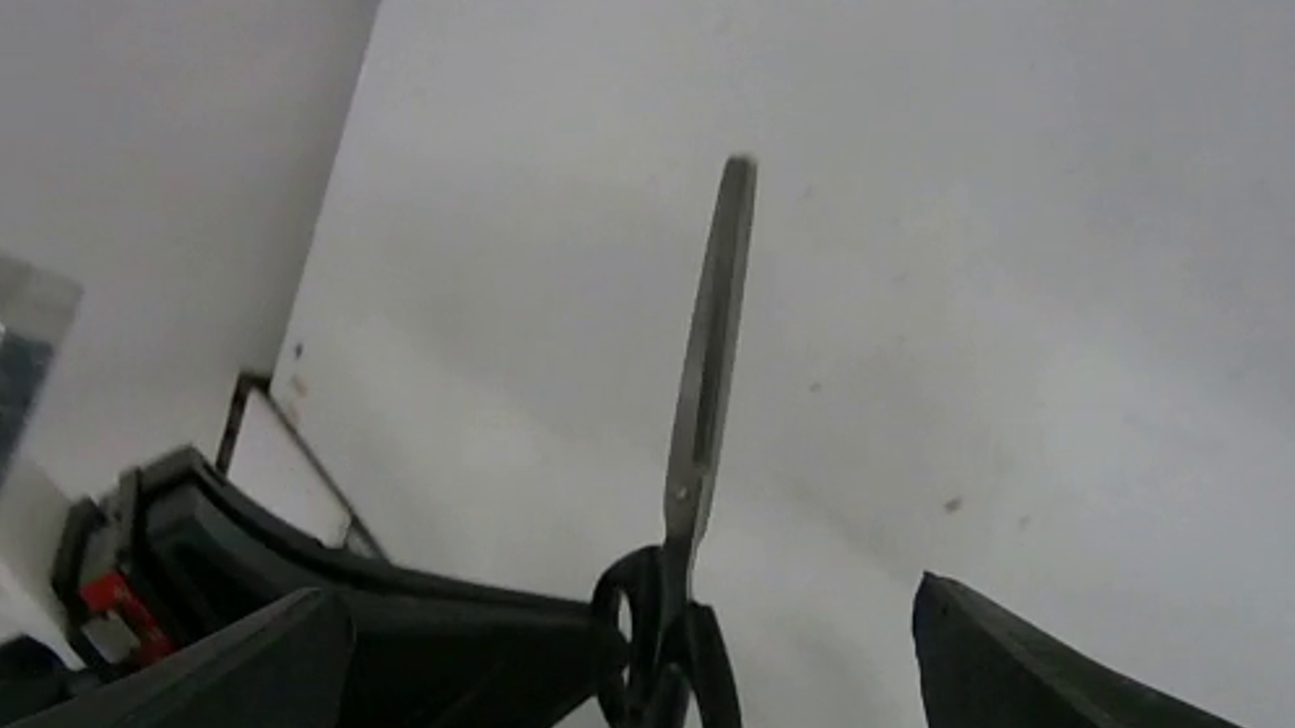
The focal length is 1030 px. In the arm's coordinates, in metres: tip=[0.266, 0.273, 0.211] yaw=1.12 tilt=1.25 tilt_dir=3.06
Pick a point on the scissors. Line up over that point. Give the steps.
Scissors: at (706, 401)
Where the gripper would land: (1158, 640)
Error right in the picture ≈ -0.048 m
Error up in the picture ≈ 0.053 m
Picture right, in the arm's axes = (cos(yaw), sin(yaw)) = (cos(1.12), sin(1.12)) = (0.436, 0.900)
Picture up, in the arm's axes = (-sin(yaw), cos(yaw)) = (-0.900, 0.436)
Move = error right · picture right + error up · picture up = -0.048 · (0.436, 0.900) + 0.053 · (-0.900, 0.436) = (-0.069, -0.020) m
New position = tip + move = (0.266, 0.273) + (-0.069, -0.020) = (0.197, 0.253) m
Distance to move = √((-0.069)² + (-0.020)²) = 0.072 m
Lined up before moving (within 0.02 m)? 0.072 ≥ 0.02, so no
